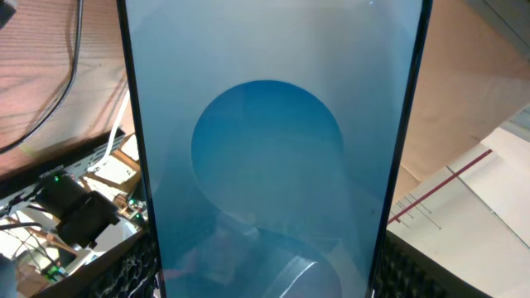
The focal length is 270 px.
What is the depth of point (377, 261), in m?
0.087
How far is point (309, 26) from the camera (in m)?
0.065
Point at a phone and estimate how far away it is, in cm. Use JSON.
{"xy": [273, 79], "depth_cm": 6.9}
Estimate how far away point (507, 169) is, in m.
2.547
